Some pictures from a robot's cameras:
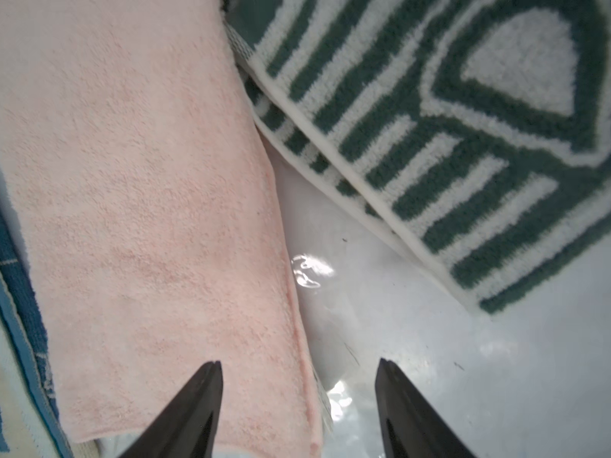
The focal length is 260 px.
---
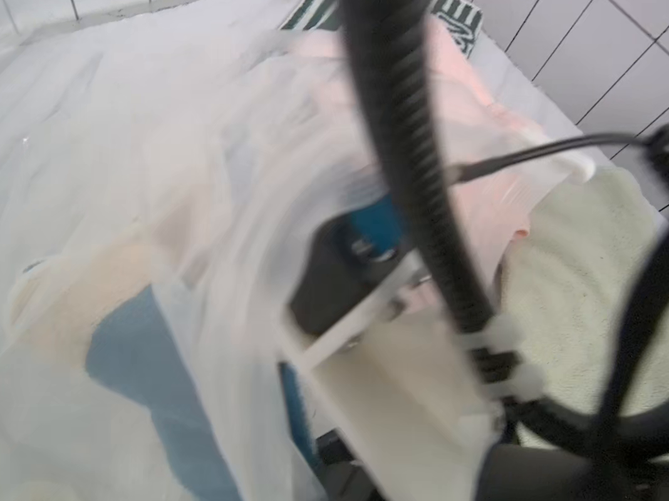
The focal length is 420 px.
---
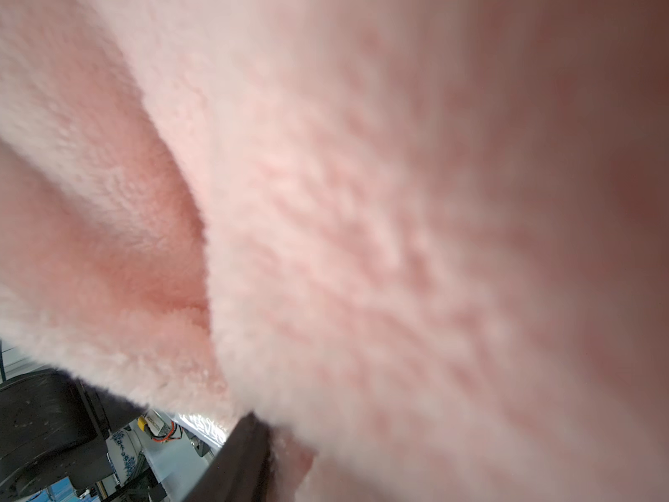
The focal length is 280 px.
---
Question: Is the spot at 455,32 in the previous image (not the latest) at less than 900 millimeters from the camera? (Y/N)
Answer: Y

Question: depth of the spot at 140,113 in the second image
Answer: Roughly 364 millimeters.

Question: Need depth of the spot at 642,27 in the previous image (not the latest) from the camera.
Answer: Roughly 477 millimeters from the viewpoint.

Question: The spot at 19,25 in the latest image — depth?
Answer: The camera is 56 millimeters from the spot at 19,25 in the latest image.

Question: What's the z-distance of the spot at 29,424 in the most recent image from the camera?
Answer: Depth: 222 millimeters.

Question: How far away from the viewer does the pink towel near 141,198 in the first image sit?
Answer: Roughly 143 millimeters.

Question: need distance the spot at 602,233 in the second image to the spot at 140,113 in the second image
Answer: Roughly 439 millimeters.

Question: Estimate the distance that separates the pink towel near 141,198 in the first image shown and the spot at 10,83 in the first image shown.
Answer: Close to 104 millimeters.

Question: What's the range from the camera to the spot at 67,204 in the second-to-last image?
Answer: The depth is 307 millimeters.

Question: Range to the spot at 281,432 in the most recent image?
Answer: Close to 69 millimeters.

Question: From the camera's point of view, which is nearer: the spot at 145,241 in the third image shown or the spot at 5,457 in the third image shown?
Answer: The spot at 145,241 in the third image shown is closest.

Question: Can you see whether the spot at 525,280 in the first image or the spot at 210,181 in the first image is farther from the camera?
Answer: I'd go with the spot at 210,181 in the first image.

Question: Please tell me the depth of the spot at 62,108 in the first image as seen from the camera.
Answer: It's about 146 millimeters away.

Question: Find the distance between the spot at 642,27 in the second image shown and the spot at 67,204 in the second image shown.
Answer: roughly 576 millimeters

